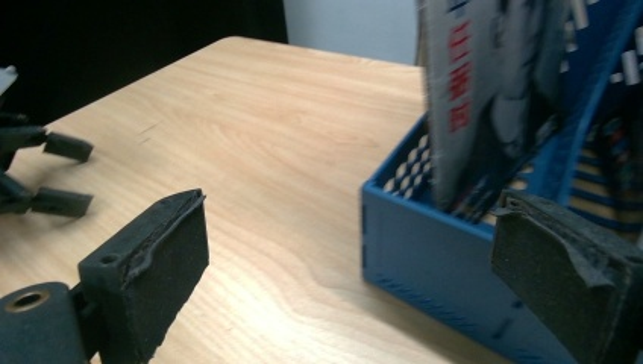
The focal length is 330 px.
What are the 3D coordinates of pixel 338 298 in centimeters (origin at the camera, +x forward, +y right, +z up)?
(22.2, 1.3, -7.8)

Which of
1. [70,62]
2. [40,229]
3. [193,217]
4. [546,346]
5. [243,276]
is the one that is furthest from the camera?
[70,62]

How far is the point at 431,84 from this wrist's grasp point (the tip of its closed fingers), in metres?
0.081

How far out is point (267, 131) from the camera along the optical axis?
37.7 cm

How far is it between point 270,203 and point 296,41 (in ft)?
5.692

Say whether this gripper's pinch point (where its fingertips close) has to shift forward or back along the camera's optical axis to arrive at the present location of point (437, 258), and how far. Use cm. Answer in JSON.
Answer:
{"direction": "forward", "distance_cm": 5.3}

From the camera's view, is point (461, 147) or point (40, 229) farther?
point (40, 229)

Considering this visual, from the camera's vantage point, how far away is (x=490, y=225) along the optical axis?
0.819ft

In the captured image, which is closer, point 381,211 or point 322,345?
point 381,211

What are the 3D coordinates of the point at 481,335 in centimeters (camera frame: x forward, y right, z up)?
(18.4, 9.1, -8.7)

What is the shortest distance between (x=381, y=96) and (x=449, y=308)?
28.6 cm

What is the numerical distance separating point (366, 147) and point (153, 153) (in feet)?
0.771

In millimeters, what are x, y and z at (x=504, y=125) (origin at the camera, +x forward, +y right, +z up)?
(229, 129, 40)

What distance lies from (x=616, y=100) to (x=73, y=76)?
1.582m

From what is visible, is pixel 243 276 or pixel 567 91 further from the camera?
pixel 567 91

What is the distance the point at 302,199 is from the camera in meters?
0.292

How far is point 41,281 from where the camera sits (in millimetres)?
254

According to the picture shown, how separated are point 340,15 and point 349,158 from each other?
1.483 m

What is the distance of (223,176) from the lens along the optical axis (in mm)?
326

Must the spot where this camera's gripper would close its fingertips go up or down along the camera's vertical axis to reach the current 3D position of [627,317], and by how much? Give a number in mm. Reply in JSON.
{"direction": "down", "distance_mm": 17}

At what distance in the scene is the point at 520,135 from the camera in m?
0.262

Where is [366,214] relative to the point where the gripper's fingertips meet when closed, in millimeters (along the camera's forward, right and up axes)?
(68, 16, -11)

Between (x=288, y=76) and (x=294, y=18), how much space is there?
4.759ft

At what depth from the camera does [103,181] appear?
0.340m

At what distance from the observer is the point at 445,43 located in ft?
0.492

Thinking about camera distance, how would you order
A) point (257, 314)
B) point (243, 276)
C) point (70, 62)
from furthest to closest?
1. point (70, 62)
2. point (243, 276)
3. point (257, 314)

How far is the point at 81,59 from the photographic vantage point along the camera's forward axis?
4.107ft
